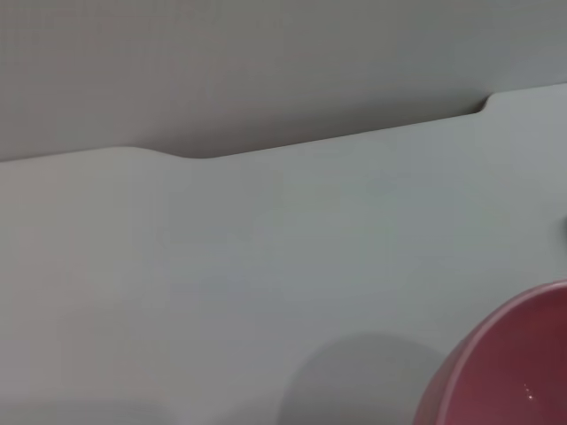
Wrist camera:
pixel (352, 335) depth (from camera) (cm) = 31
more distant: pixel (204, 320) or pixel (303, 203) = pixel (303, 203)
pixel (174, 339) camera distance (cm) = 28
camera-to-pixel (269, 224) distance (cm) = 36
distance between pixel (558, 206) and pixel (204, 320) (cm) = 33
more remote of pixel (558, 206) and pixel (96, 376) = pixel (558, 206)
